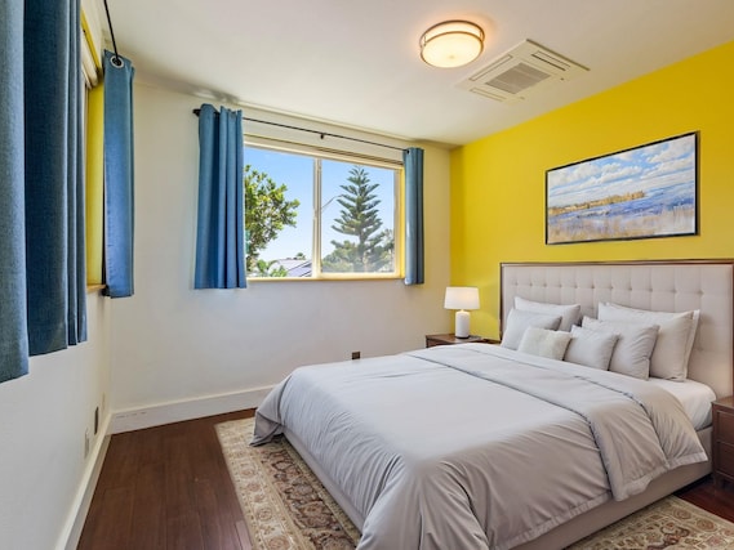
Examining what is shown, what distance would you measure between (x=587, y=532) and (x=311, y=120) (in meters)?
3.71

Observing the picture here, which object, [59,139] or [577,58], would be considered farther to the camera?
[577,58]

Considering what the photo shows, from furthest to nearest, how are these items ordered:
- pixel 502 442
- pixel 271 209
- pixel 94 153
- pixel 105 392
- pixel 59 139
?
1. pixel 271 209
2. pixel 105 392
3. pixel 94 153
4. pixel 502 442
5. pixel 59 139

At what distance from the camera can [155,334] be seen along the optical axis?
3.24 m

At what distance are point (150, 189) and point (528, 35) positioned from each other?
2.97m

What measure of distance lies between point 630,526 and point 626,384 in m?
0.67

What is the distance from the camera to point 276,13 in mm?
2256

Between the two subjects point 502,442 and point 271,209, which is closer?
point 502,442

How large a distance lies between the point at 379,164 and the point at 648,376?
3111 mm

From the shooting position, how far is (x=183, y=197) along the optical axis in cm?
333

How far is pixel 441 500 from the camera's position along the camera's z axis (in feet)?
4.34

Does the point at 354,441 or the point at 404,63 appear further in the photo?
the point at 404,63

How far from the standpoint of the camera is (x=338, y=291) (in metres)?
4.04

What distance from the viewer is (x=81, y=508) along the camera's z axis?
75.9 inches

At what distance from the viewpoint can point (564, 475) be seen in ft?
5.11

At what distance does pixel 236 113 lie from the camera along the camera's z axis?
3370mm

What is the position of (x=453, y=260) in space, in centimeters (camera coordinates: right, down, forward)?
(106, -17, 470)

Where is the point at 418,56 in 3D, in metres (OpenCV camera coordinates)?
(0.36, -1.49, 2.64)

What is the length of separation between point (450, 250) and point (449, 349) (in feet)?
6.14

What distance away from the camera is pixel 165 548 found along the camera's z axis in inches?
70.0

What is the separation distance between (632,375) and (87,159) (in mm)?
3514

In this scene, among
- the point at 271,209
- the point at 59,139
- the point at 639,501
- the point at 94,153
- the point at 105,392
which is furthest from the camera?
the point at 271,209

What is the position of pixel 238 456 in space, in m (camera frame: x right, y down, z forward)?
(-0.84, 1.19, 2.60)
